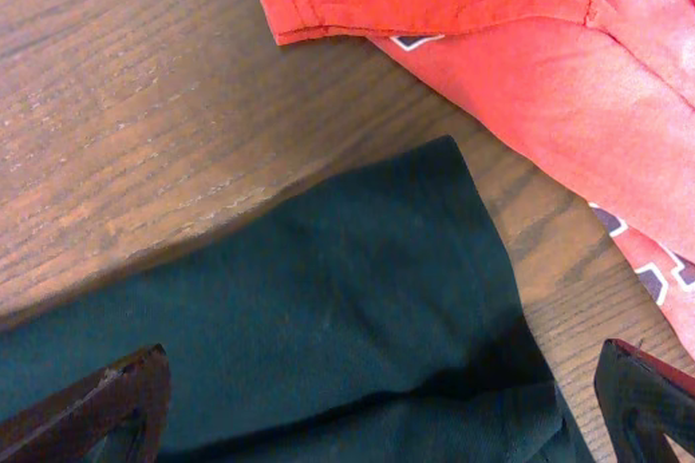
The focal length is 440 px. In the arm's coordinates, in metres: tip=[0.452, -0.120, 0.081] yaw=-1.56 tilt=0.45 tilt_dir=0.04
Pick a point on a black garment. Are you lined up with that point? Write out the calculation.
Black garment: pixel (336, 323)
Going straight down, the gripper lands at: (381, 310)
Gap right in the picture ≈ -0.018 m
Gap up in the picture ≈ -0.006 m
Picture right, in the arm's axes = (cos(yaw), sin(yaw)) = (cos(-1.56), sin(-1.56)) = (0.011, -1.000)
Picture up, in the arm's axes = (-sin(yaw), cos(yaw)) = (1.000, 0.011)
Move = gap right * picture right + gap up * picture up = -0.018 * (0.011, -1.000) + (-0.006) * (1.000, 0.011) = (-0.006, 0.018) m
Goal = tip + move = (0.452, -0.120) + (-0.006, 0.018) = (0.446, -0.102) m
Distance to move = sqrt((-0.006)^2 + 0.018^2) = 0.019 m
Lined up (within 0.02 m)? 0.019 < 0.02, so yes
